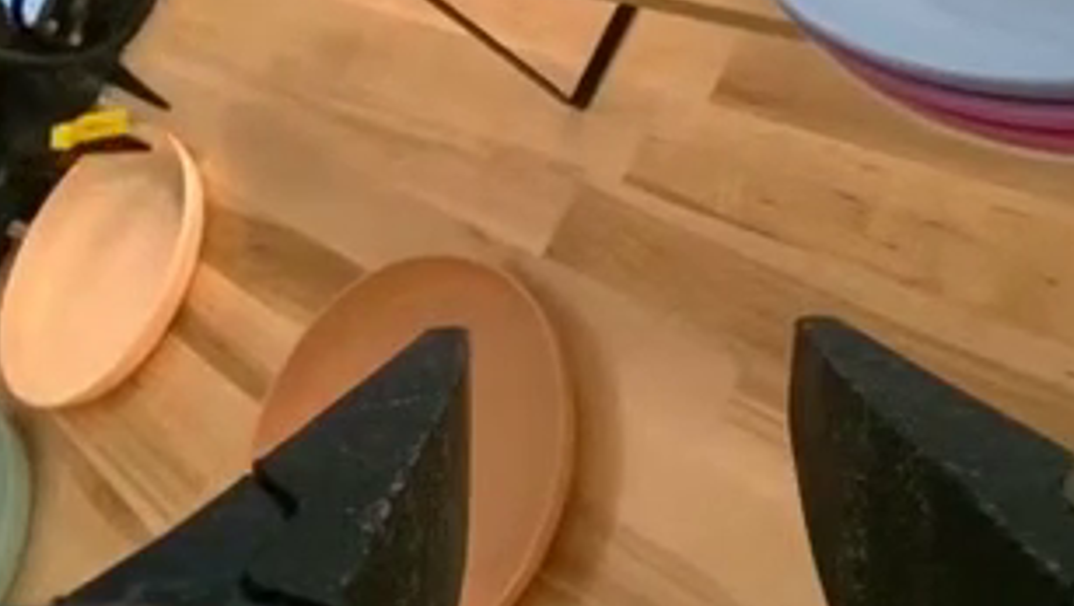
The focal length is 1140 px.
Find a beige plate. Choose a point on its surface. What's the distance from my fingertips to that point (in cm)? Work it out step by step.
Where the fingertips would meet: at (636, 369), depth ≈ 10.9 cm
Beige plate: at (110, 246), depth ≈ 74.4 cm
Forward = object depth − fingertip depth = 74.4 − 10.9 = 63.5 cm
Right of the fingertips ≈ -28.4 cm
Down from the fingertips ≈ 2.8 cm
Distance = √(forward² + right² + down²) = √(63.5² + (-28.4)² + 2.8²) = 69.6 cm
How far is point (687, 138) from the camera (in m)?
0.49
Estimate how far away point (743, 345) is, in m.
0.44
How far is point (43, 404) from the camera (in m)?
0.69
